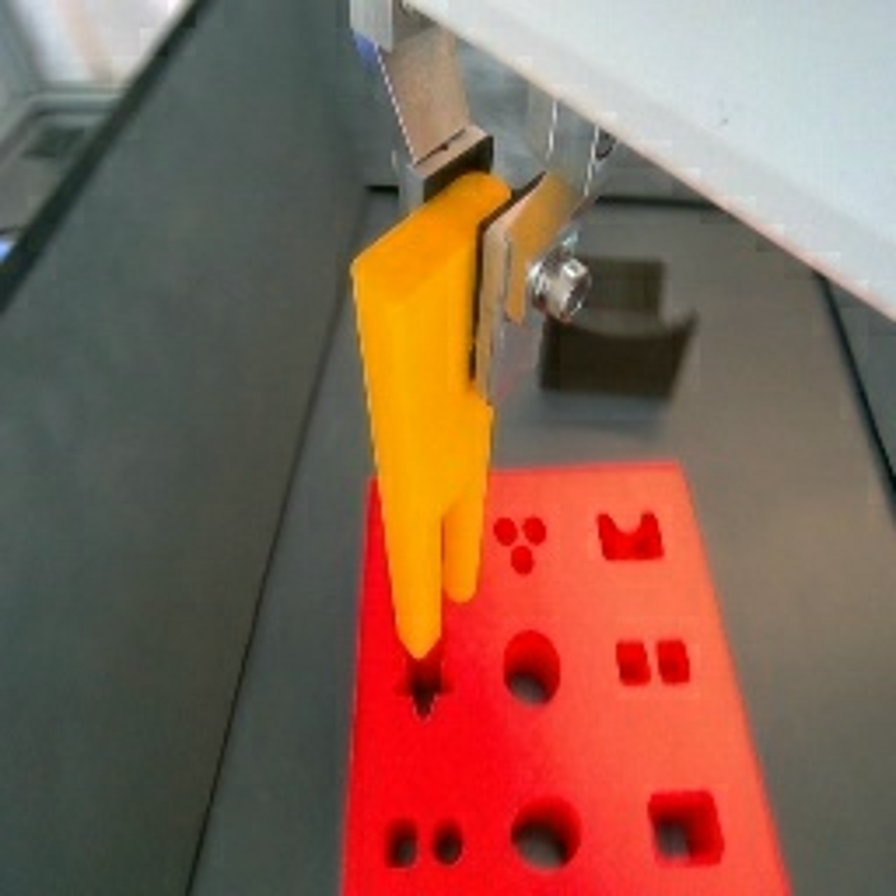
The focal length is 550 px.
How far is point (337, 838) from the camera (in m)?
0.340
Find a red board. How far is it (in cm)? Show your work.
Position in the image: (586, 729)
Opposite edges: (358, 680), (733, 680)
Size in pixels = 733 - 358 = 375 px
True size ≈ 22.6 cm
Distance from the camera = focal length · true size / size in pixels = 550 · 22.6 / 375 = 33.1 cm
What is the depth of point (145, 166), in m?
0.432
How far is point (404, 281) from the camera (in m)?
0.114
